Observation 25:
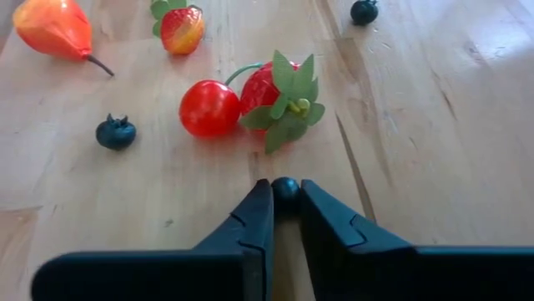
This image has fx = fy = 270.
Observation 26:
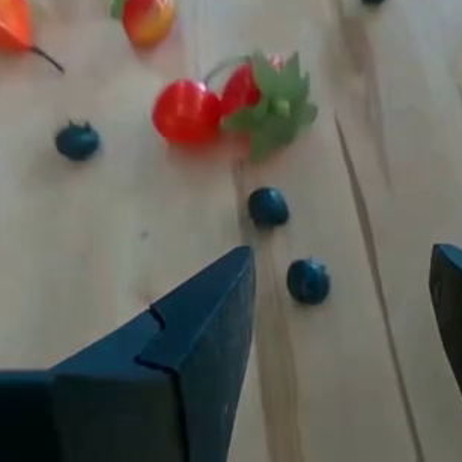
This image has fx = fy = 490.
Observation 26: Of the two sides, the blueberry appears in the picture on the right.
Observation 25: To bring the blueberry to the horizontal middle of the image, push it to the right.
